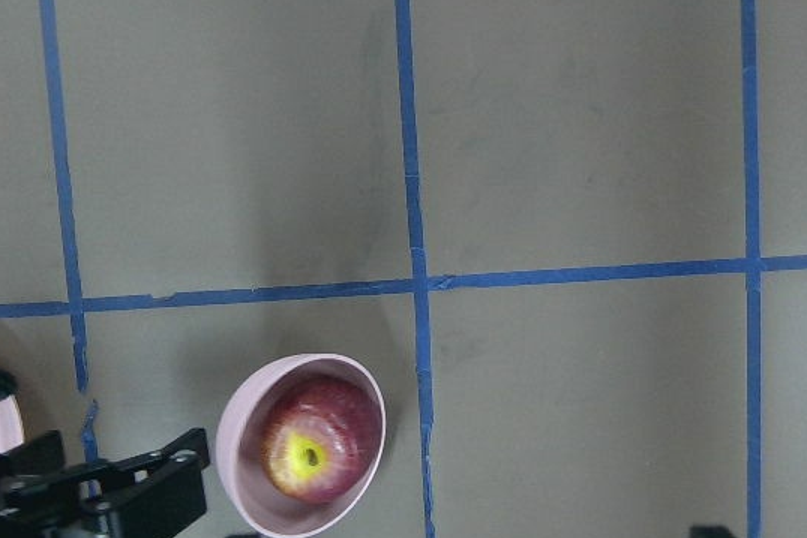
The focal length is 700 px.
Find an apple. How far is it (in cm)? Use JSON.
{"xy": [321, 427], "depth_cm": 46.7}
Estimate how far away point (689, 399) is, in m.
0.504
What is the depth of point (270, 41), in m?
0.475
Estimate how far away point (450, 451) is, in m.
0.508
